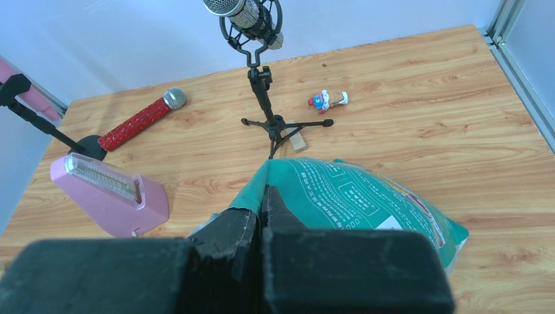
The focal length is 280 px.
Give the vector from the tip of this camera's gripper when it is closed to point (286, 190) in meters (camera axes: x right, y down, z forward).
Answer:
(0.013, 0.003, 0.015)

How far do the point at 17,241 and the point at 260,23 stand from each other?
2.300 ft

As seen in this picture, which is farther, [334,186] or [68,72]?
[68,72]

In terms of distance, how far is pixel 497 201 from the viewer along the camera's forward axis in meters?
0.426

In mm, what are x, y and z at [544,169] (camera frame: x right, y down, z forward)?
(421, 22, 434)

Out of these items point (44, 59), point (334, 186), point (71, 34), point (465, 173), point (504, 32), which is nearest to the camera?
point (334, 186)

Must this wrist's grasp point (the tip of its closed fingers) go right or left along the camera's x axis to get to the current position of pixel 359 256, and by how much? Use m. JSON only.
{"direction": "right", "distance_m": 0.016}

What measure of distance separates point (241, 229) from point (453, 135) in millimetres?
532

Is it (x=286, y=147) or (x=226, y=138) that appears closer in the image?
(x=286, y=147)

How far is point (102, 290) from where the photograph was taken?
0.101 ft

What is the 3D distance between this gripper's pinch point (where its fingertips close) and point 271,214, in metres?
0.051

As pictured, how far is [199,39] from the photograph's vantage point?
674 millimetres

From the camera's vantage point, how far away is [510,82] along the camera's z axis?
0.548m

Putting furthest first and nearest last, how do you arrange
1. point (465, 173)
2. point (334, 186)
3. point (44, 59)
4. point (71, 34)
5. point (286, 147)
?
point (44, 59) > point (71, 34) > point (286, 147) > point (465, 173) > point (334, 186)

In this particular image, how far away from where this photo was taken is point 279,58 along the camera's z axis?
717 mm

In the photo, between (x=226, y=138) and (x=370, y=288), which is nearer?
(x=370, y=288)

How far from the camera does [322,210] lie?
0.537 ft

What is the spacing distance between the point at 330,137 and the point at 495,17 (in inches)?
18.14

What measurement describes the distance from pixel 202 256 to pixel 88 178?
47.8 cm

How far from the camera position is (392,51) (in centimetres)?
64.2

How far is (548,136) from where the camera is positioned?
470 mm

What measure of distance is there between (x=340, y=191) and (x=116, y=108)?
31.11 inches

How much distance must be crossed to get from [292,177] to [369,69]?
54.3cm

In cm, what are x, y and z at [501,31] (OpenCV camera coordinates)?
(50.1, -27.3, 61.3)

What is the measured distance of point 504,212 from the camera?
1.366ft

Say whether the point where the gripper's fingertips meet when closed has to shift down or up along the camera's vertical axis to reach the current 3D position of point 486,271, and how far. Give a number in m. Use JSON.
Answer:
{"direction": "down", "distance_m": 0.143}

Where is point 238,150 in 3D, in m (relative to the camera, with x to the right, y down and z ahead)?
(-0.077, -0.011, 0.600)
